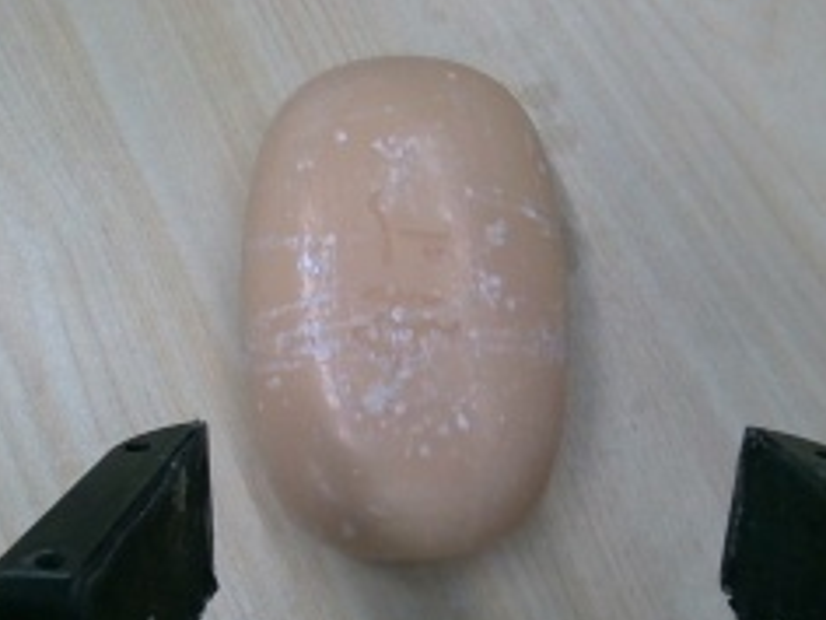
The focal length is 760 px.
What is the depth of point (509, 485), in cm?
12.7
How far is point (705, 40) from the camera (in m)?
0.159
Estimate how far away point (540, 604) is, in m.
0.146
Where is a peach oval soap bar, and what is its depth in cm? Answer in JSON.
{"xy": [407, 310], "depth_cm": 12.6}
